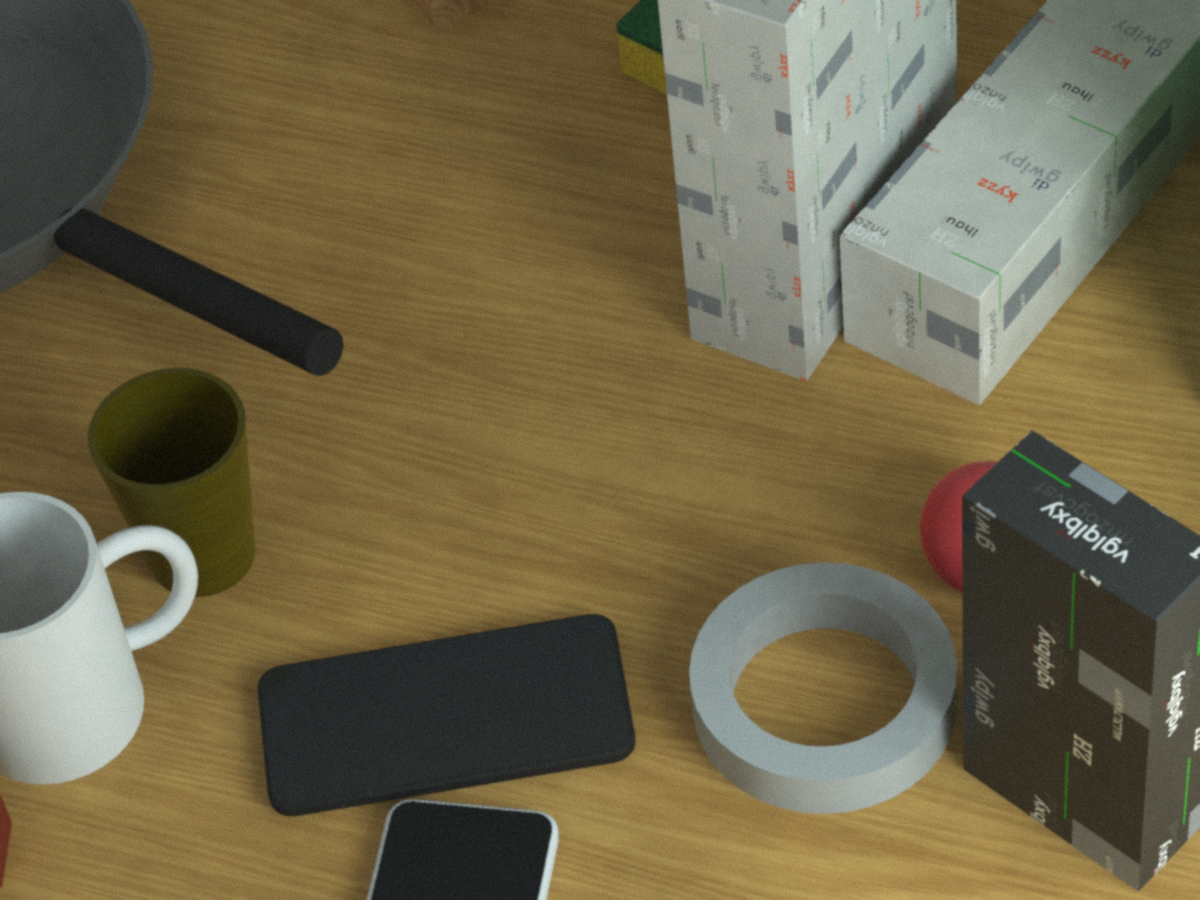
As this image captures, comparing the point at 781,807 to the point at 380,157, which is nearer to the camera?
the point at 781,807

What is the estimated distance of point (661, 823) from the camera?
137.0cm

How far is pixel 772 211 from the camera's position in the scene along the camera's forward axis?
143.3 cm

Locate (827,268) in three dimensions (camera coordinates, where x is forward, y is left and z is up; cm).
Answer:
(148.3, -9.9, 7.9)

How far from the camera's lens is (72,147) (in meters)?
1.637

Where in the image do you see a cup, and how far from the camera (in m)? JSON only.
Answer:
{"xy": [174, 447], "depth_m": 1.459}

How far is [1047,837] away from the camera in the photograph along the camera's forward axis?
135.0 cm

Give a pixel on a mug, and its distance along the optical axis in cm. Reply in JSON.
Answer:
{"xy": [77, 649], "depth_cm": 135.4}

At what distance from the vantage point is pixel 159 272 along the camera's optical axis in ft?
4.951

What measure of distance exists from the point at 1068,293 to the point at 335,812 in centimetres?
40.8

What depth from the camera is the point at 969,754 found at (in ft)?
4.464

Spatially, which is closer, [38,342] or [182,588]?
[182,588]

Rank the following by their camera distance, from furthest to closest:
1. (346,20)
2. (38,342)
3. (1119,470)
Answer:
(346,20) → (38,342) → (1119,470)

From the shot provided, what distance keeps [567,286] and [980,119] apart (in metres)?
0.203

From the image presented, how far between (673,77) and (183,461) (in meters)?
0.269

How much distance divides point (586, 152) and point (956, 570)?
324 mm

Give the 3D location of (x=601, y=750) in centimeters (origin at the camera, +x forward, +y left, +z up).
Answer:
(138.5, -0.1, -12.2)

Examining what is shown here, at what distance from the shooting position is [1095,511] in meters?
1.226

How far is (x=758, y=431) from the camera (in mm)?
1494
